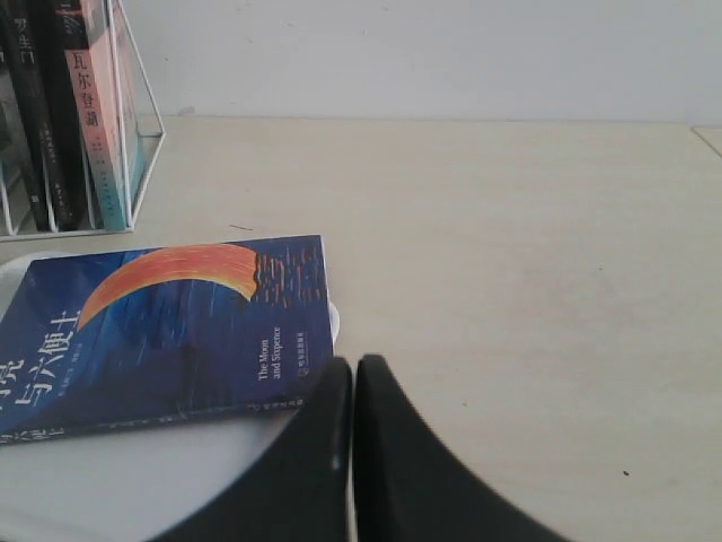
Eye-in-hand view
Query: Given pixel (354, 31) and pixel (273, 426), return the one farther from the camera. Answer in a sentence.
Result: In this photo, of pixel (354, 31) and pixel (273, 426), the more distant one is pixel (354, 31).
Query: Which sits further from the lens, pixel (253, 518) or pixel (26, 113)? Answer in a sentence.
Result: Of pixel (26, 113) and pixel (253, 518), the one farther from the camera is pixel (26, 113).
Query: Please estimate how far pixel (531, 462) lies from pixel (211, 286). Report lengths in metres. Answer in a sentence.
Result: The distance from pixel (531, 462) to pixel (211, 286) is 0.231 m.
